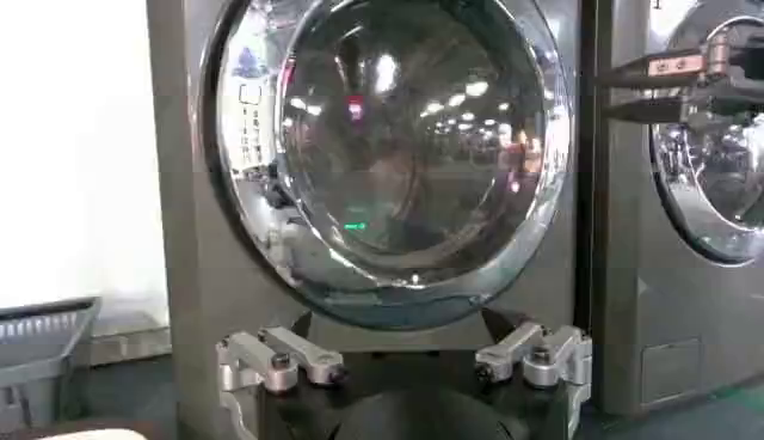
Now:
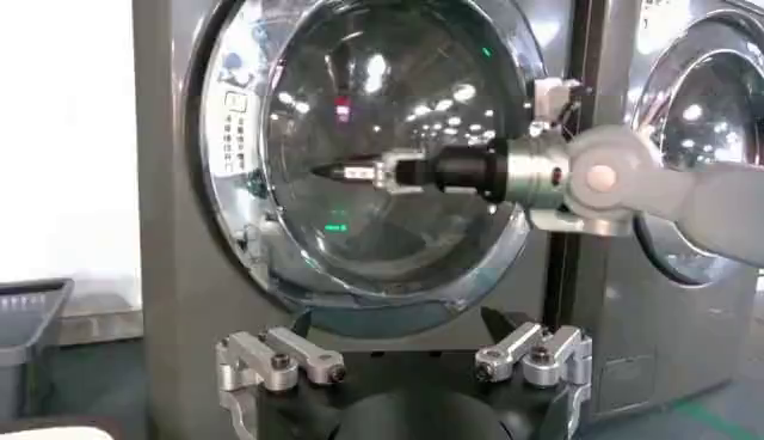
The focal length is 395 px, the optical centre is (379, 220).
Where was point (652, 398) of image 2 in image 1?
[700, 387]
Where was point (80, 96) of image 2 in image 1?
[101, 119]
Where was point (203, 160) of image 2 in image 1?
[222, 159]
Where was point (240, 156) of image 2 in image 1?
[257, 148]
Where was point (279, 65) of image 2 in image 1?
[291, 57]
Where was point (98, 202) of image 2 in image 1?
[122, 221]
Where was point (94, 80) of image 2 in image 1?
[114, 103]
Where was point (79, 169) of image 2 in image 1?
[102, 190]
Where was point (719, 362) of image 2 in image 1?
out of view
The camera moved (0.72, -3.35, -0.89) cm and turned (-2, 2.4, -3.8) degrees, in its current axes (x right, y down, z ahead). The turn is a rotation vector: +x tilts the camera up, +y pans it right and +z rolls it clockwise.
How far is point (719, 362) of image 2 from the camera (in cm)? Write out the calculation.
Match in image 1: out of view, so can't triangulate
Depth by eye ≈ 96.2 cm
